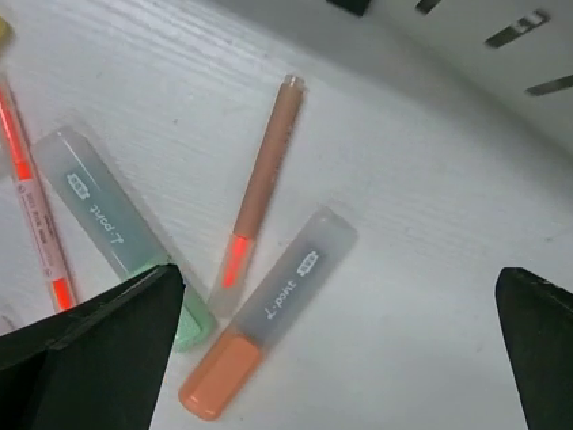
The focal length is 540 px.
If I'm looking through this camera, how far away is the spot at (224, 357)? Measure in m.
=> 0.254 metres
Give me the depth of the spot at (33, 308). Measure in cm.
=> 26.4 centimetres
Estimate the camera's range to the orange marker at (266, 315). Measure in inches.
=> 10.1 inches
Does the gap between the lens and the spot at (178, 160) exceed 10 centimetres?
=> yep
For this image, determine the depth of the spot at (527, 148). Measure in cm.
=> 26.7 centimetres
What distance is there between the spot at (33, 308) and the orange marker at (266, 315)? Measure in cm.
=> 11.0 centimetres
